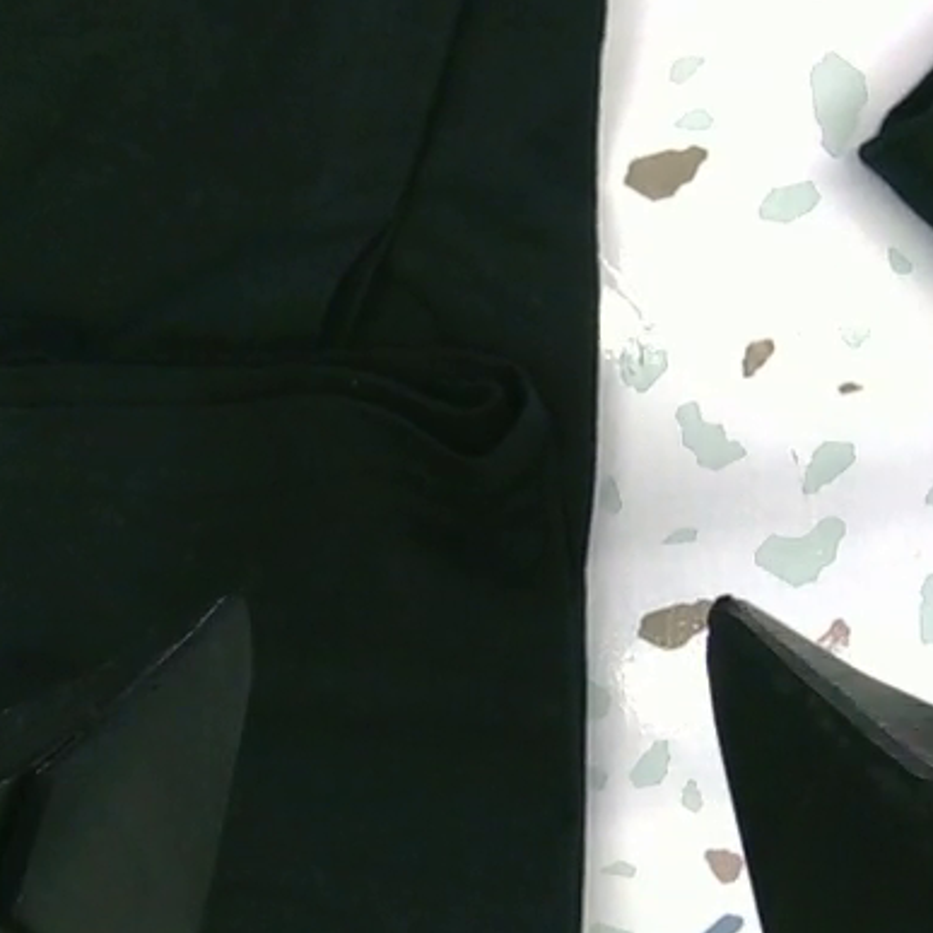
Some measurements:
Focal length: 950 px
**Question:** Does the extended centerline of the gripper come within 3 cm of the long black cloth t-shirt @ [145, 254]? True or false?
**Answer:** false

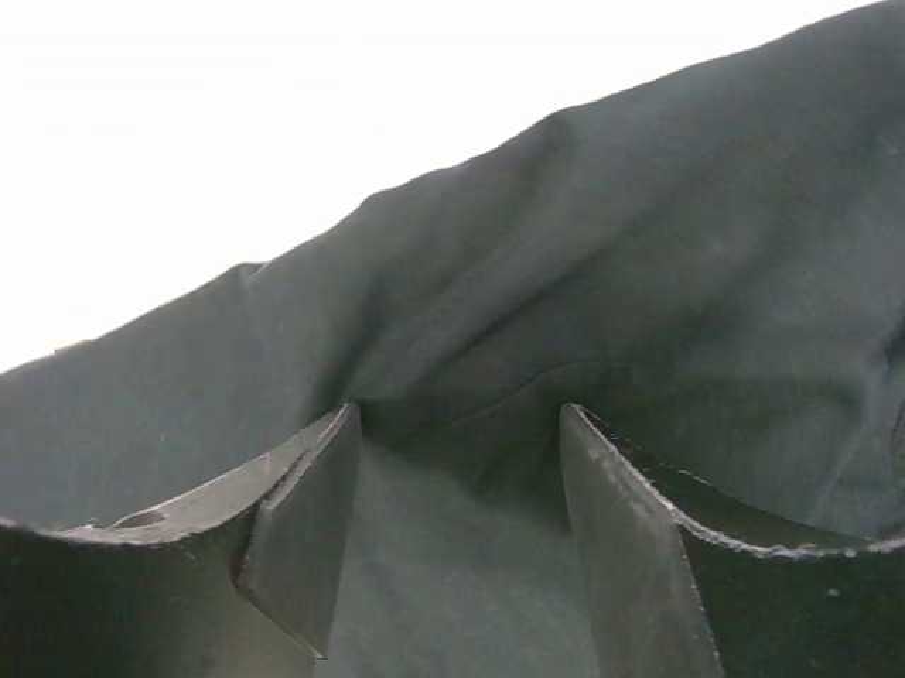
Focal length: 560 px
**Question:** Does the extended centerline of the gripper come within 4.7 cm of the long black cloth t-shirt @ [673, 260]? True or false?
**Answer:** false

